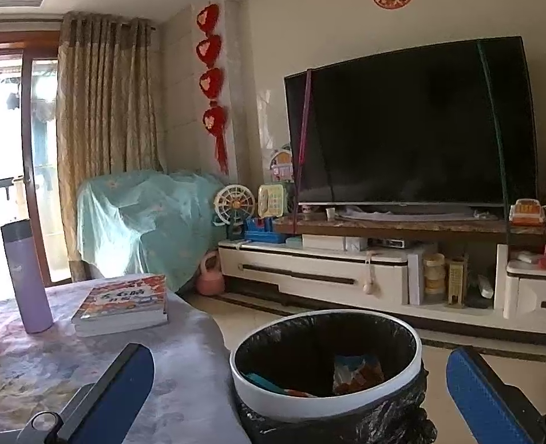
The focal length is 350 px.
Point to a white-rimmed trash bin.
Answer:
(326, 384)

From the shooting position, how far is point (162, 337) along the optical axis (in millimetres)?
440

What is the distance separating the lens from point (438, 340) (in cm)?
114.0

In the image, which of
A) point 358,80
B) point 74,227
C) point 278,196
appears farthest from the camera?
point 74,227

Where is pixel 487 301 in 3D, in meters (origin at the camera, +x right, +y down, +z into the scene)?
(0.826, 0.299, 1.155)

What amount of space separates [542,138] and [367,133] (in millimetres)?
786

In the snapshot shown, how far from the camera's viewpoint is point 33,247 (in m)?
0.485

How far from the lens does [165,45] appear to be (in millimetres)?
2570

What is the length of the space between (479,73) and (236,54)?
1500mm

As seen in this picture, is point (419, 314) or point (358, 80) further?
point (358, 80)

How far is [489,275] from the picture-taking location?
4.106 ft

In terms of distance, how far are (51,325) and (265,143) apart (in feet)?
5.777

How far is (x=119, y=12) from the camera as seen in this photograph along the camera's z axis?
218.9cm

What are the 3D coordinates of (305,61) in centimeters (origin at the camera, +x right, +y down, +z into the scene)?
(16.7, -89.6, 181.4)

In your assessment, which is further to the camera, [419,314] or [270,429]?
[419,314]

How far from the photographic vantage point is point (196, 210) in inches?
77.25

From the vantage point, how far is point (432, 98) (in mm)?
1240

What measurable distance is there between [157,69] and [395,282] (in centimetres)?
245.3
